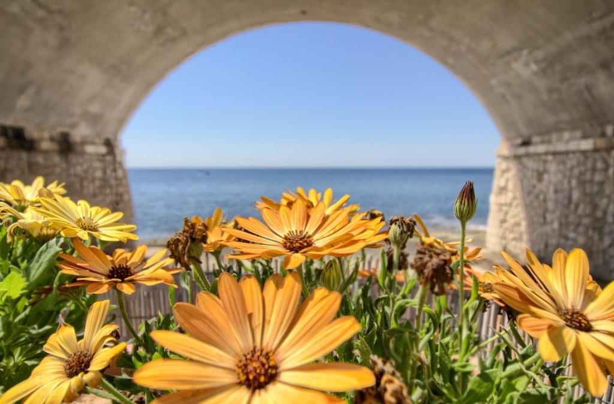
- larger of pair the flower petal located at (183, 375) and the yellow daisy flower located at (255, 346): yellow daisy flower
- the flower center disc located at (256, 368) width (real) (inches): 0.5
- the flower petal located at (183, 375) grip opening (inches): 0.3
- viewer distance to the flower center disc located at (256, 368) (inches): 5.3
